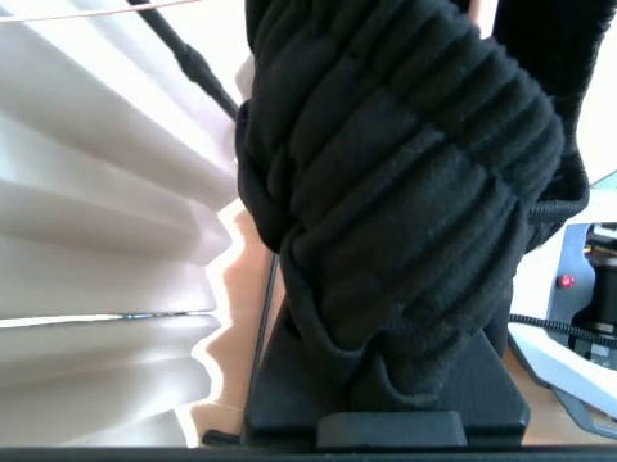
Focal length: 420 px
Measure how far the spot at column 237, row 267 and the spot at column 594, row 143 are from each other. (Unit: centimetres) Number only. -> 115.3
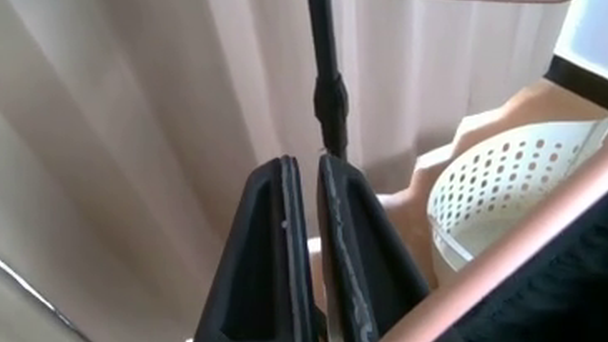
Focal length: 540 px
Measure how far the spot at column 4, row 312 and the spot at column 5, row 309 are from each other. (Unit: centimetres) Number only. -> 0.6
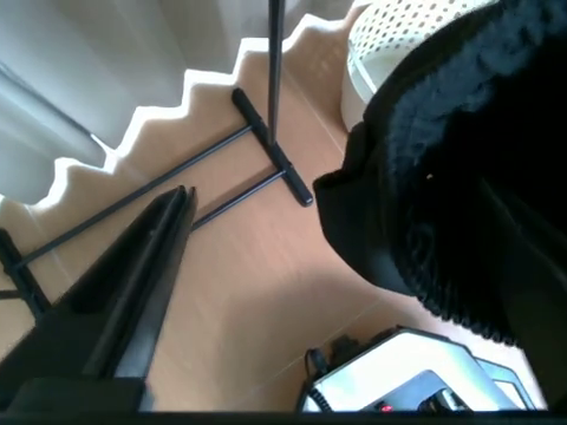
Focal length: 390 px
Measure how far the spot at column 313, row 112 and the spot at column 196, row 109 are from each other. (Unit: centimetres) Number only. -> 35.5
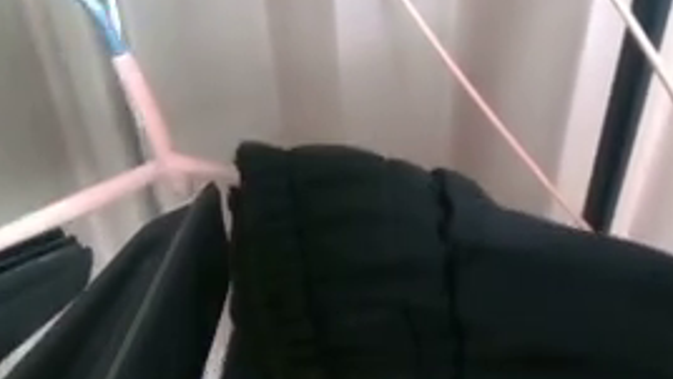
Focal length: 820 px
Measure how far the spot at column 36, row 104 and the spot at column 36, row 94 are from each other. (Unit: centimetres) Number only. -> 1.1
